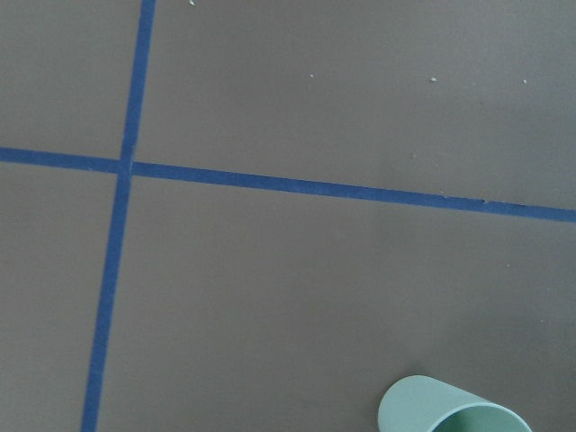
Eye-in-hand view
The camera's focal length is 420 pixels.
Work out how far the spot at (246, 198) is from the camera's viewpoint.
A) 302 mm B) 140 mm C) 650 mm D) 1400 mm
A) 302 mm
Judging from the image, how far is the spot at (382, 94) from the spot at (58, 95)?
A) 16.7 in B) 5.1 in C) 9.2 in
C) 9.2 in
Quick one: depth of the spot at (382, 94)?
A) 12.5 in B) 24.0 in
A) 12.5 in
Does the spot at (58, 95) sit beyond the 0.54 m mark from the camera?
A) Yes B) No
B) No
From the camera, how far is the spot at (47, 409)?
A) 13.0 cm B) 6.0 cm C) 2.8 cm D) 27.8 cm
D) 27.8 cm
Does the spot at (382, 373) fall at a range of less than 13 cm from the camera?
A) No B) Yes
A) No
